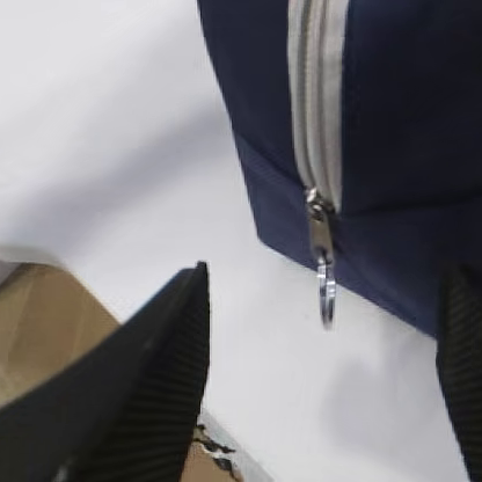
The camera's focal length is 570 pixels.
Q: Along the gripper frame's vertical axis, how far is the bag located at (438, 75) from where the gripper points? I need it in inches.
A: Up by 1.6 in
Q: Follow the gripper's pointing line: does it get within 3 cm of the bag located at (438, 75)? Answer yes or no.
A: No
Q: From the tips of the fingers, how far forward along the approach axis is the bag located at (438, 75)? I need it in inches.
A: 1.3 in
